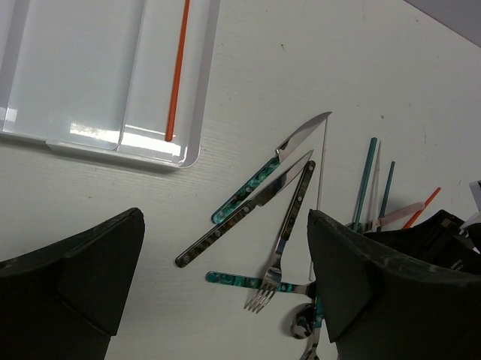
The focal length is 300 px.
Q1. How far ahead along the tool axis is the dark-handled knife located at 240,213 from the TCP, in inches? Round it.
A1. 5 inches

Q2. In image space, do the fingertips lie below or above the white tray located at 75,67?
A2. Below

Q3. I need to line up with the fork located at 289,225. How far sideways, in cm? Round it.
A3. 8 centimetres right

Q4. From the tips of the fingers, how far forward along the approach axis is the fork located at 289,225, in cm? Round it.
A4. 12 centimetres

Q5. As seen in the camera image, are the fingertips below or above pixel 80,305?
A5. Above

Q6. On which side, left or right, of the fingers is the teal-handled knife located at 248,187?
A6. Right

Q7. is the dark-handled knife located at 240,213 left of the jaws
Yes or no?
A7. No

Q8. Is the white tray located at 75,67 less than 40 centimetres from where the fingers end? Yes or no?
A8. Yes

